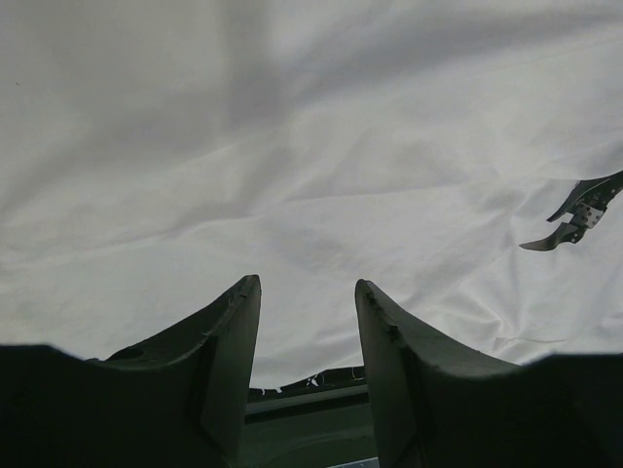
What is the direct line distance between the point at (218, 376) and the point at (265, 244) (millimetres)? 152
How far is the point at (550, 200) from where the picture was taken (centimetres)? 25.9
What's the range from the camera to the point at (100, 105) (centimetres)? 17.3
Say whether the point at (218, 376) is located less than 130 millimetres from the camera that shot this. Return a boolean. True
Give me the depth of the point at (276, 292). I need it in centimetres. 26.2
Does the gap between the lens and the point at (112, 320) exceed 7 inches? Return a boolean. True
